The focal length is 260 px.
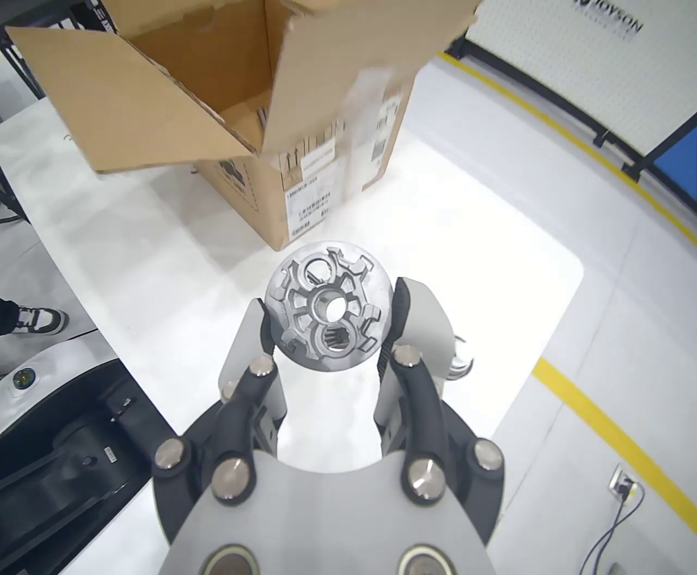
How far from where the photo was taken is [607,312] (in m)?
1.154

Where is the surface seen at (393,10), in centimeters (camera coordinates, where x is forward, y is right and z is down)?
(16.3, 3.5, -19.1)

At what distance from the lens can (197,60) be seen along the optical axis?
37.7cm

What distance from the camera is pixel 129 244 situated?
14.31 inches

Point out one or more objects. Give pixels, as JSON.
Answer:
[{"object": "round cast metal disc", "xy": [328, 307]}]

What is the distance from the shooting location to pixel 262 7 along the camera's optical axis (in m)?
0.380

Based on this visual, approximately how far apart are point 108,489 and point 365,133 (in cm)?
85.7

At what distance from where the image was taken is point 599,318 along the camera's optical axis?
44.82 inches

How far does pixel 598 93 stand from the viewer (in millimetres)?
1461

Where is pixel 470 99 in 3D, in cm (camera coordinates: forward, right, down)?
(164.8, 84.7, -125.3)

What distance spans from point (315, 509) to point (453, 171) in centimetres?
52.5

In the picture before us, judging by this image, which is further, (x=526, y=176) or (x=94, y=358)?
(x=526, y=176)

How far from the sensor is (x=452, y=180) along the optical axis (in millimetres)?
453

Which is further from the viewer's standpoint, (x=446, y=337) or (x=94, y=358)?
(x=94, y=358)

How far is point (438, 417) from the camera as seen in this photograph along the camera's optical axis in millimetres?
67

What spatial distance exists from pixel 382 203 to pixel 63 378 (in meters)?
0.789

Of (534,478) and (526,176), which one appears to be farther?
(526,176)

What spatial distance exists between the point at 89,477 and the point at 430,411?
836 millimetres
